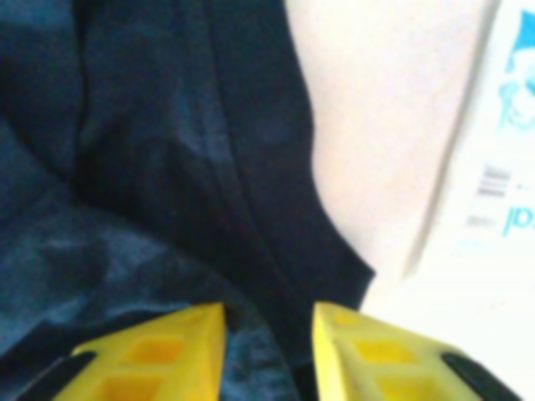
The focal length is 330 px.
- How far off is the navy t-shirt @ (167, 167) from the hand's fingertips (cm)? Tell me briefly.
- 5.1 centimetres away.
